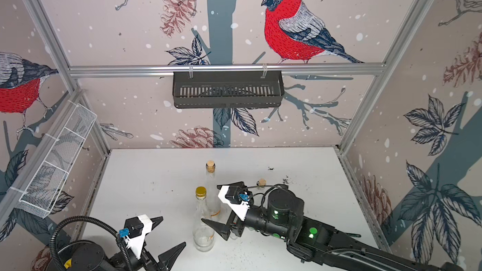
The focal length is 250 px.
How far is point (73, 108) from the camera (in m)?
0.908
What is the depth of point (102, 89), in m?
1.024
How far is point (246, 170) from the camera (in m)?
1.191
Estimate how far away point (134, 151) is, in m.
1.238
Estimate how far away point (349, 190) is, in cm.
108.0
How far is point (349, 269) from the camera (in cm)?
48.5
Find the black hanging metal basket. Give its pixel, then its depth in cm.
(191, 89), 95.2 cm
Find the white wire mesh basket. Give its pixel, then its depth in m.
(37, 200), 0.728 m
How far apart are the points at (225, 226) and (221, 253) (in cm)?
37.9
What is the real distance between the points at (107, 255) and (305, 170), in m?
0.946
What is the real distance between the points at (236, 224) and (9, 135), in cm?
68.3
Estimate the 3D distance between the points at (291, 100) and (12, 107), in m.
1.000
